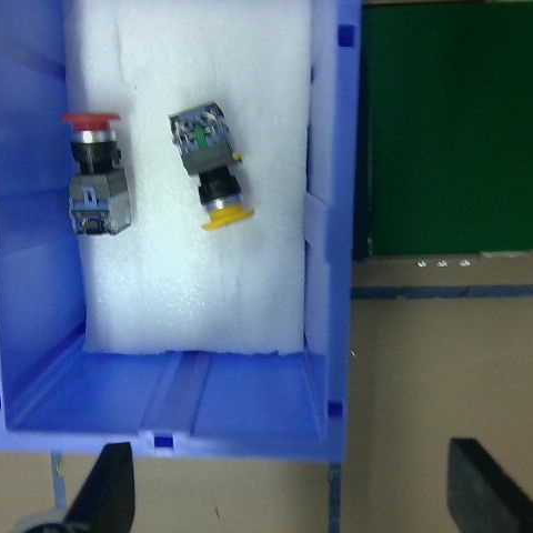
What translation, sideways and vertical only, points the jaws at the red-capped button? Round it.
11 cm to the left and 13 cm up, roughly.
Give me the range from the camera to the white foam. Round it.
I'd estimate 34 cm.
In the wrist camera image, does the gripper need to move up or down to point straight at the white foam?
Up, as the camera sees it.
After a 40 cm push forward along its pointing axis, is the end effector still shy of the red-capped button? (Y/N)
N
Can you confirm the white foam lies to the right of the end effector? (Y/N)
N
